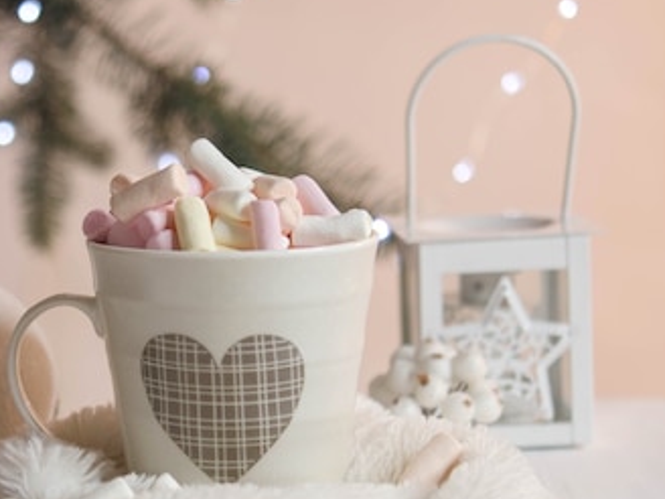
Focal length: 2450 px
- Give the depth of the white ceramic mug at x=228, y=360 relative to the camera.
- about 77.5 centimetres
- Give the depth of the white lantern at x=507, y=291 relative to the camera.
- about 93.1 centimetres
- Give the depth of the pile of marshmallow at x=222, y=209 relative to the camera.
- about 78.4 centimetres
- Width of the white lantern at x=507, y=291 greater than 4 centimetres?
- yes
